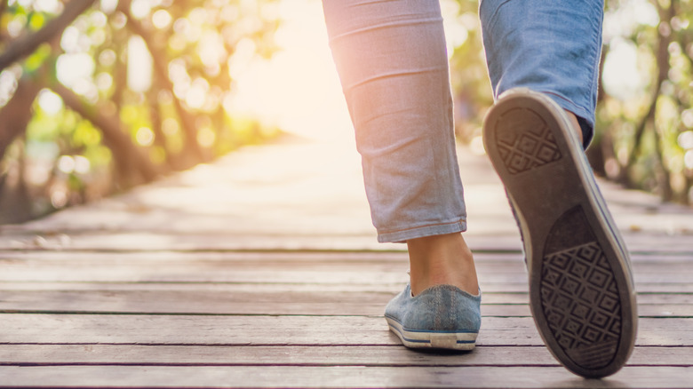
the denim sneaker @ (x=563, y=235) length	25.0 cm
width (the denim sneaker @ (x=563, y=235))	7.7 cm
